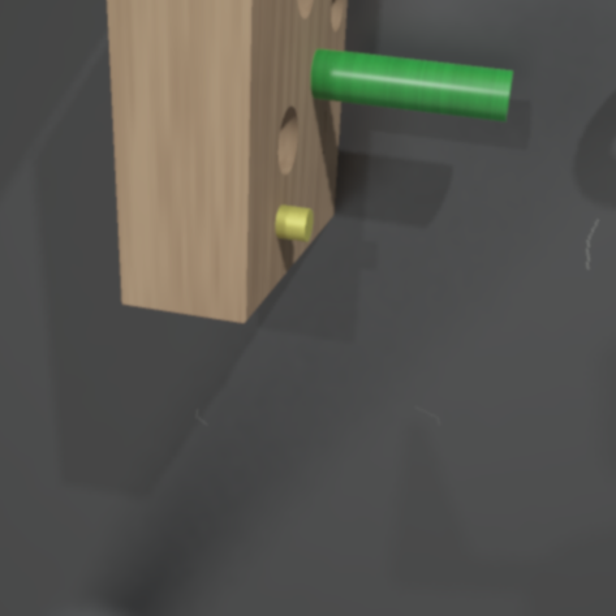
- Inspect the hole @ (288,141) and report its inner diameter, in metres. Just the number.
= 0.020
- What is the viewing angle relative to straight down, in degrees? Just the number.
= 28
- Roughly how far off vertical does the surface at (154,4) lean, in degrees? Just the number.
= 90
